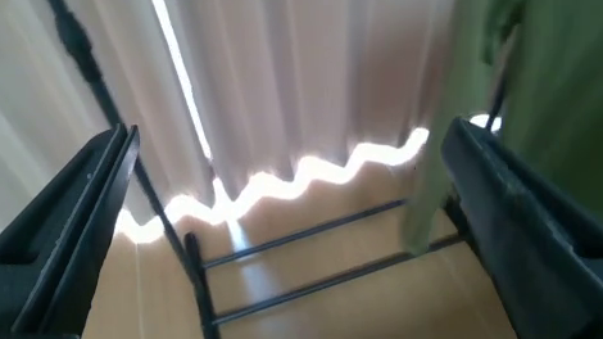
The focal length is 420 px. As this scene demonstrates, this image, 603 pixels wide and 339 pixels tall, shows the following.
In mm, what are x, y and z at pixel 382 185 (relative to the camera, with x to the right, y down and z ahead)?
(251, 49, 1351)

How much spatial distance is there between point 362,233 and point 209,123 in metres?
0.548

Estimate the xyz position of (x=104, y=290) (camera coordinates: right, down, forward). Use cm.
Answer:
(-56.4, 34.7, 114.7)

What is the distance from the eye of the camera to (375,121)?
1.263 metres

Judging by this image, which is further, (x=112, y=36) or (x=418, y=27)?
(x=418, y=27)

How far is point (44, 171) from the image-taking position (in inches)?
39.52

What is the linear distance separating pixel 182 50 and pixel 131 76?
14.1 cm

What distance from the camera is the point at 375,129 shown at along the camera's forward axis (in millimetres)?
1288

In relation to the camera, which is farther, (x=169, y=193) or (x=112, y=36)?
(x=169, y=193)

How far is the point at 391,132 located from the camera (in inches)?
52.24

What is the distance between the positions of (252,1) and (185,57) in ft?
0.602

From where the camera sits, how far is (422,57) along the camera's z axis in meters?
1.136

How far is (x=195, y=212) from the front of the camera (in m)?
1.294

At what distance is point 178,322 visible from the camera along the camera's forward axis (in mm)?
1091

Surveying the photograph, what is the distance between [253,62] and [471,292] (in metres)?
0.807

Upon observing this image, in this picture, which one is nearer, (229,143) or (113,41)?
(113,41)

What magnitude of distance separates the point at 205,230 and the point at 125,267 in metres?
0.260

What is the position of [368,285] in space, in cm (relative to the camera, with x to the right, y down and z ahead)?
(17.5, 30.9, 114.7)

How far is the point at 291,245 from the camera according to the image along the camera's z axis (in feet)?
4.035

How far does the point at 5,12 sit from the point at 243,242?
82.5 cm

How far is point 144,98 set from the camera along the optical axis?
3.114 feet
